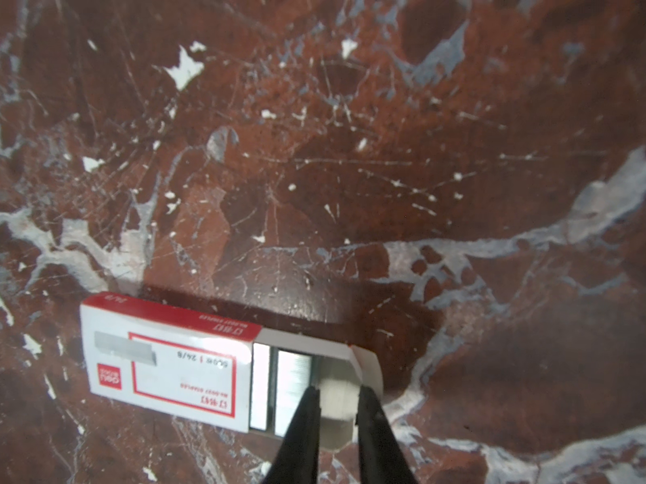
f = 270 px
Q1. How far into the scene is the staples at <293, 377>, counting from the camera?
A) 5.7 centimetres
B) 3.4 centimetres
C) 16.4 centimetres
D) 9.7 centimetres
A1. D

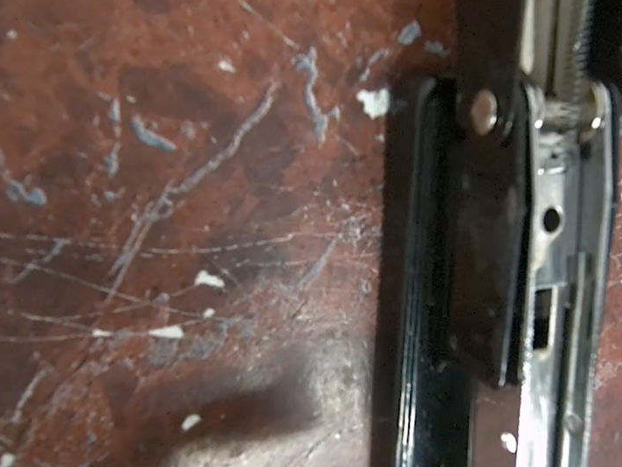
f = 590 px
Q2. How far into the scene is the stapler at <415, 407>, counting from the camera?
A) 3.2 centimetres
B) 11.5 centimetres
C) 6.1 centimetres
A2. B

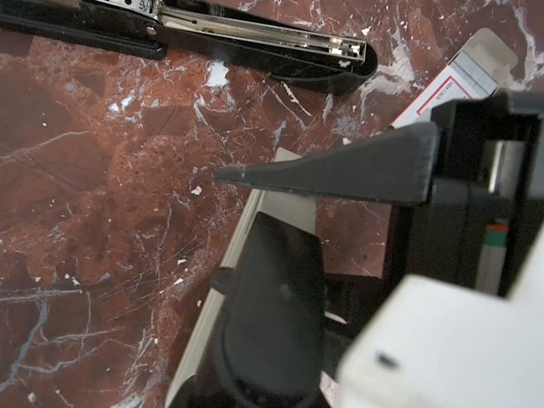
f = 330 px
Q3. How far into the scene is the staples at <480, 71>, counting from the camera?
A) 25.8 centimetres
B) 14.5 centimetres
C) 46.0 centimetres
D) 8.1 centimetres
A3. A

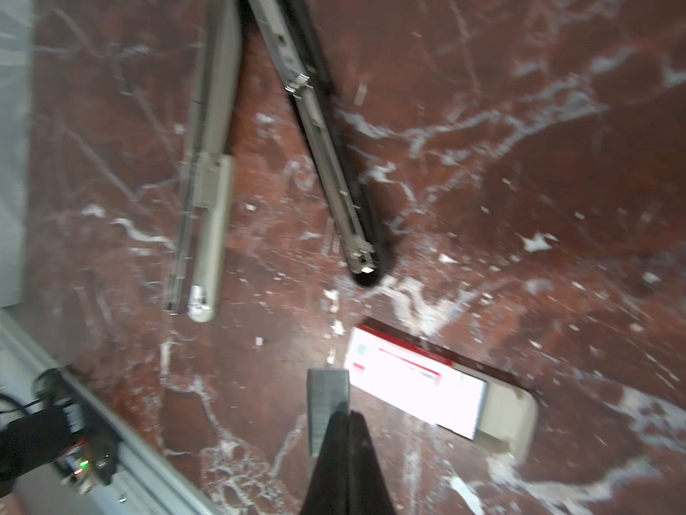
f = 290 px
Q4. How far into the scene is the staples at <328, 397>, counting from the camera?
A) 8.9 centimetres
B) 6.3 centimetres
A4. A

